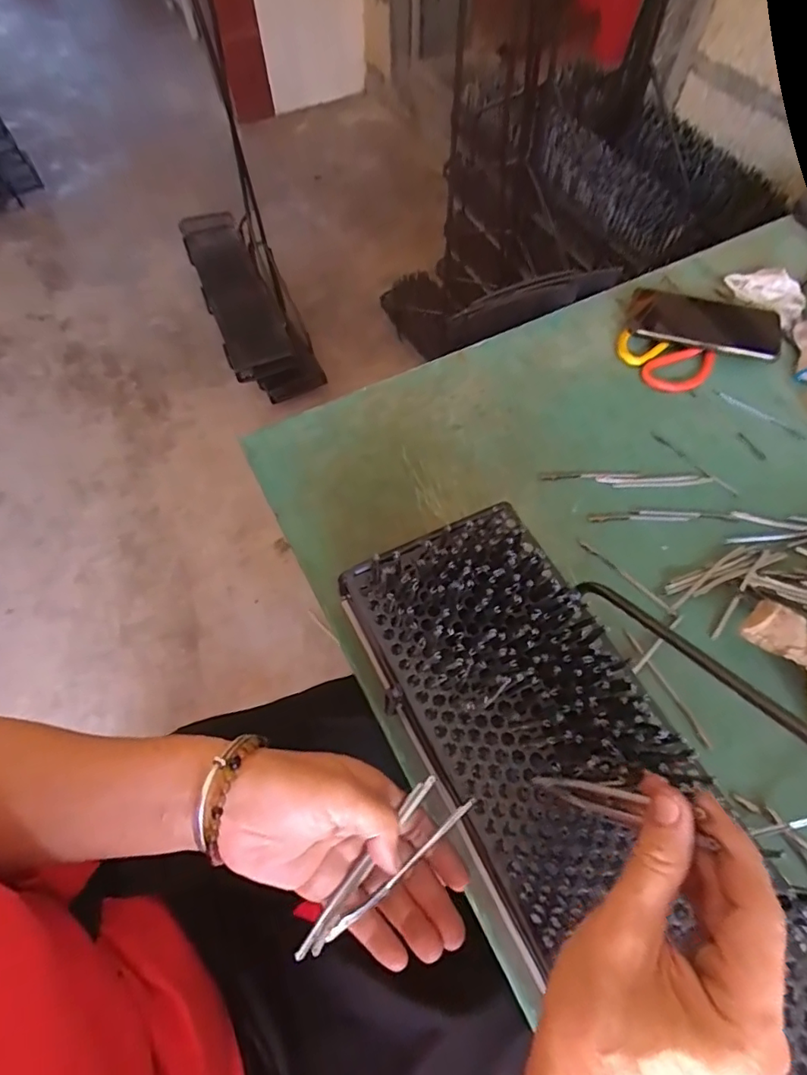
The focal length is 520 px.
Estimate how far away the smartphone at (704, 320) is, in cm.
59.7
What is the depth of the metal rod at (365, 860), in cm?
28.5
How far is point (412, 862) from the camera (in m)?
0.28
